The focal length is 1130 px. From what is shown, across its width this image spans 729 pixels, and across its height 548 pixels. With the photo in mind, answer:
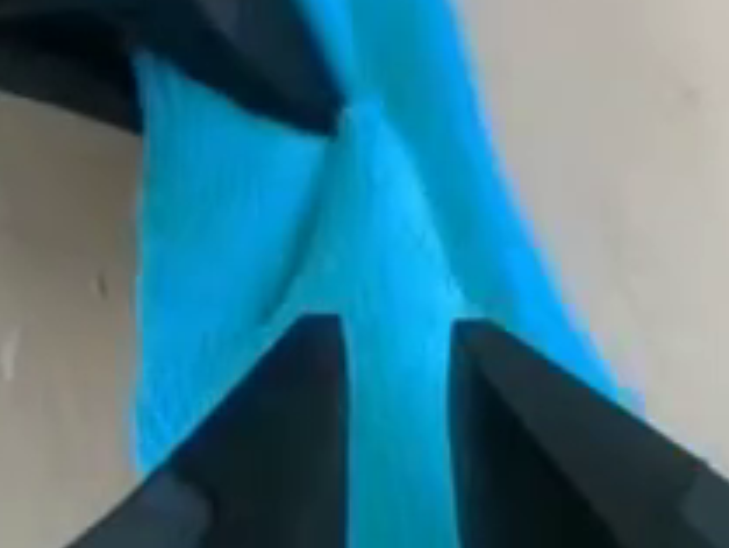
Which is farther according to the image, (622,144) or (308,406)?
(622,144)

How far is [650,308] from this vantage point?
7.33 inches

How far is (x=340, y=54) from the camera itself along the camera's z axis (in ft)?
0.628

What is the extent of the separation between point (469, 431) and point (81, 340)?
0.103 metres

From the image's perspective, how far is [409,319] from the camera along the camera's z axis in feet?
0.601

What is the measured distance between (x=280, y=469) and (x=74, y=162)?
0.428ft

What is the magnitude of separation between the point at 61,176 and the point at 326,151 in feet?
0.149

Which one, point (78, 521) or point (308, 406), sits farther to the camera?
point (78, 521)

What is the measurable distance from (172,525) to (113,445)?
116 millimetres

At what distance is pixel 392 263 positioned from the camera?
18.4 cm

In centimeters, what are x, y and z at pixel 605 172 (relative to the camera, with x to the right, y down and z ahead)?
(4.0, -1.7, 19.3)

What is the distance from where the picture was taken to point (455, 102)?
0.628 ft

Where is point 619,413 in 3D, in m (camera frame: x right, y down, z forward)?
(0.018, 0.010, 0.083)

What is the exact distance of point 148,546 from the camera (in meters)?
0.064

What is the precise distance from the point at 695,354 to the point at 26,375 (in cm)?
10.6

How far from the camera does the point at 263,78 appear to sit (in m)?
0.170

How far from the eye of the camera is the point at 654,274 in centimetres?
18.8

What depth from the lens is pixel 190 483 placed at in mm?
71

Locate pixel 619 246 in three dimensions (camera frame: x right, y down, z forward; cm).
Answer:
(4.2, -0.5, 18.9)

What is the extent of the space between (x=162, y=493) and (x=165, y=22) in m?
0.100
